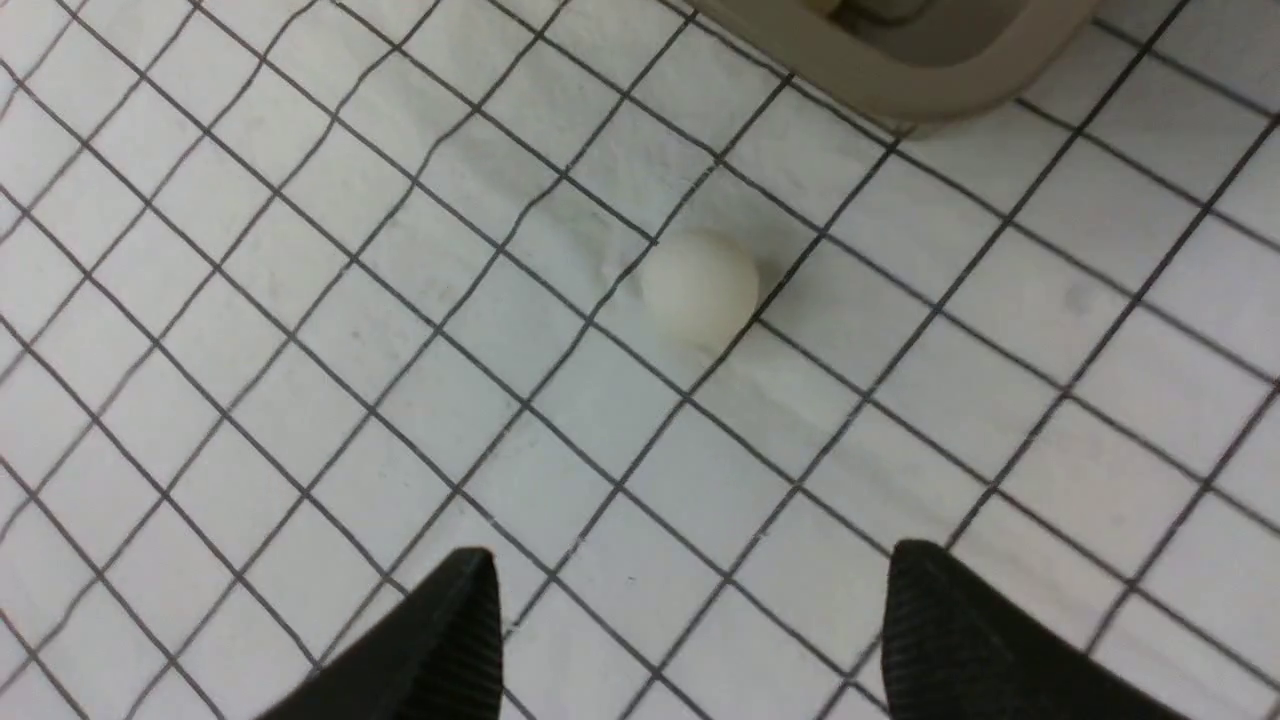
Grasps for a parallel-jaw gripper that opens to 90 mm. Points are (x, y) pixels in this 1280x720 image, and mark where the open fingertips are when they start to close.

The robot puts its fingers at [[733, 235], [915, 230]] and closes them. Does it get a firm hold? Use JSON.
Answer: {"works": false, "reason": "finger_hits_object"}

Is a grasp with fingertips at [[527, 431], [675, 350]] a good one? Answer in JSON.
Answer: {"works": false, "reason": "finger_hits_object"}

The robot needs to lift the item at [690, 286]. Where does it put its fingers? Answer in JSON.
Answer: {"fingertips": [[631, 337], [783, 258]]}

